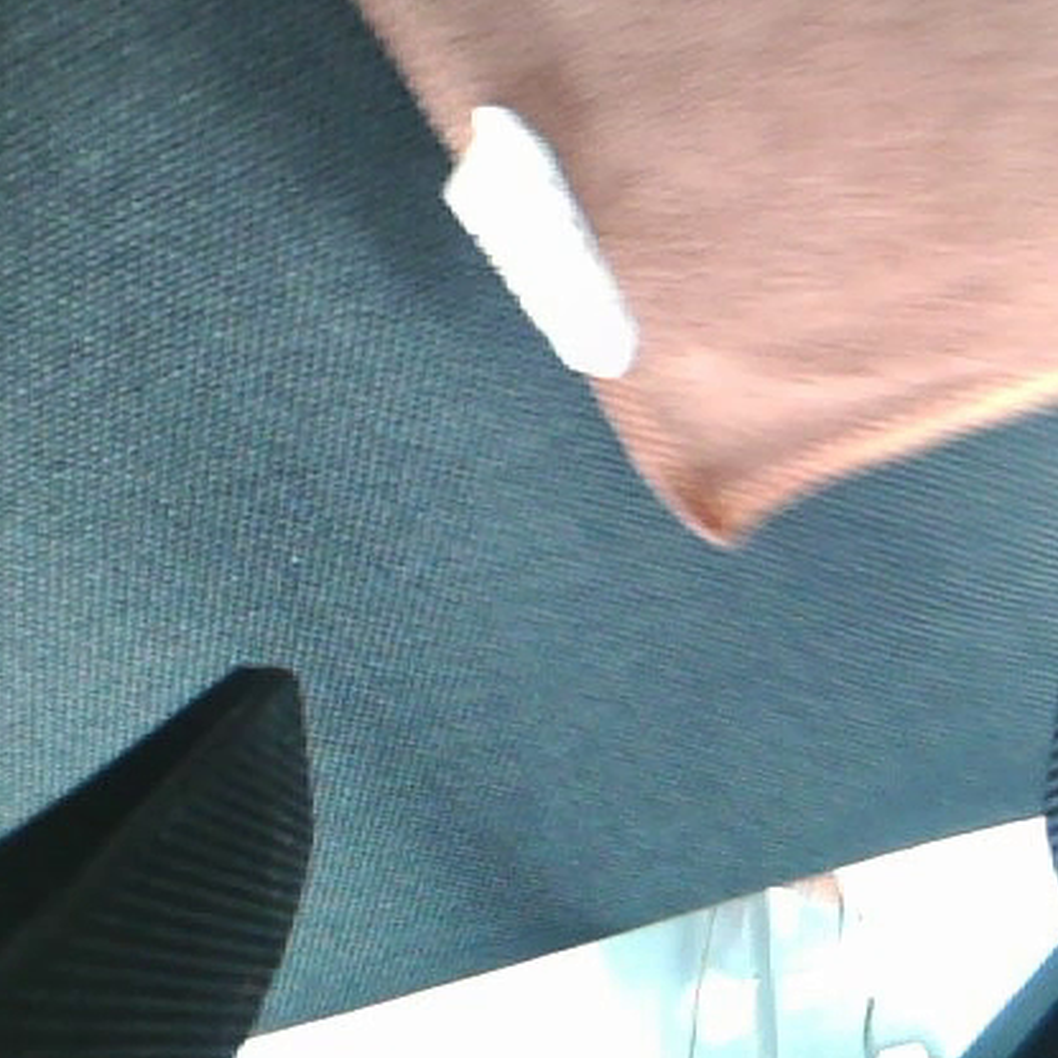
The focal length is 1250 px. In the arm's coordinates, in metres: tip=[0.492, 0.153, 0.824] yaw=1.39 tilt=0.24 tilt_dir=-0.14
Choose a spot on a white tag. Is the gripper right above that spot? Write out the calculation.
White tag: pixel (508, 192)
Where the gripper would land: (665, 304)
Gap right in the image ≈ -0.023 m
Gap up in the image ≈ 0.018 m
Image right, in the arm's axes = (cos(yaw), sin(yaw)) = (cos(1.39), sin(1.39)) = (0.180, 0.984)
Image up, in the arm's axes = (-sin(yaw), cos(yaw)) = (-0.984, 0.180)
Move = gap right * image right + gap up * image up = -0.023 * (0.180, 0.984) + 0.018 * (-0.984, 0.180) = (-0.022, -0.019) m
Goal = tip + move = (0.492, 0.153) + (-0.022, -0.019) = (0.470, 0.134) m
Distance to move = sqrt((-0.022)^2 + (-0.019)^2) = 0.029 m
Lined up (within 0.02 m)? 0.029 >= 0.02, so no
